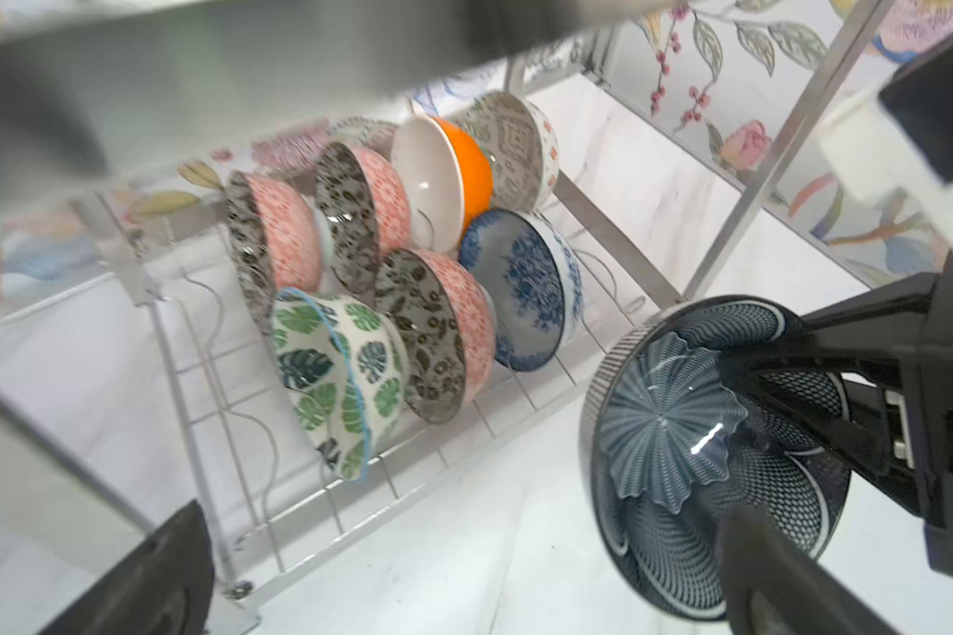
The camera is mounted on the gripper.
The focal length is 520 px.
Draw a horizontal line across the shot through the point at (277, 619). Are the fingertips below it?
No.
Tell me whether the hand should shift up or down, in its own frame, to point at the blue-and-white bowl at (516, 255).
Move the gripper down.
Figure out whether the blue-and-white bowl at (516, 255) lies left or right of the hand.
The blue-and-white bowl at (516, 255)? right.
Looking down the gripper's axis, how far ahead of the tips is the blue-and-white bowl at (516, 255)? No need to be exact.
That'd be 30cm.
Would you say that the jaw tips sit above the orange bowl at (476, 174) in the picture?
No.
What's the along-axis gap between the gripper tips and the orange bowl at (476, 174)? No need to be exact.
The orange bowl at (476, 174) is 33cm ahead.
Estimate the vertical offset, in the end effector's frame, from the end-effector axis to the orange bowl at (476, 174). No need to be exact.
Move 6cm down.
